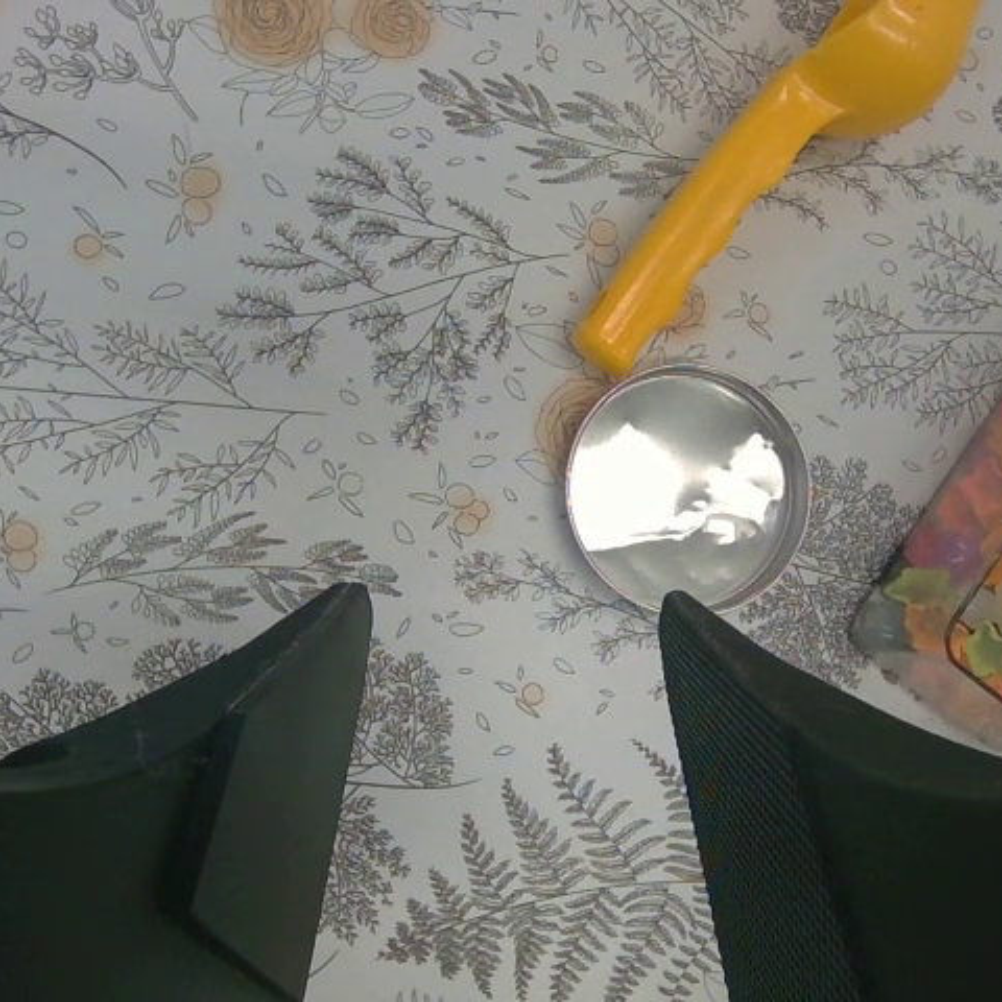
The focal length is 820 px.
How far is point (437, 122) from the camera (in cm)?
28.6
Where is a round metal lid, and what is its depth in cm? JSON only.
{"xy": [687, 481], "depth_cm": 29.1}
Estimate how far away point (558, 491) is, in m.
0.285
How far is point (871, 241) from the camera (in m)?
0.305
